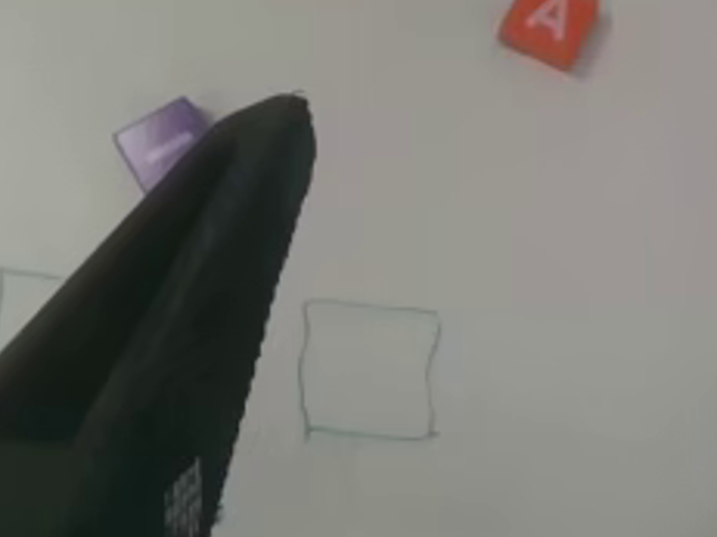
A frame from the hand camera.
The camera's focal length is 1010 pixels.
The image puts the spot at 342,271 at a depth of 15.5 inches.
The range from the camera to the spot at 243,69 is 16.0 inches.
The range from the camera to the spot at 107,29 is 16.4 inches.
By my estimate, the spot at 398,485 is 15.1 inches from the camera.
